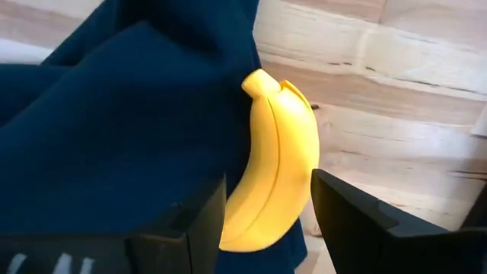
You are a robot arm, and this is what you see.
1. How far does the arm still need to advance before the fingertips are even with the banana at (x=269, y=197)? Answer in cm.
0.6
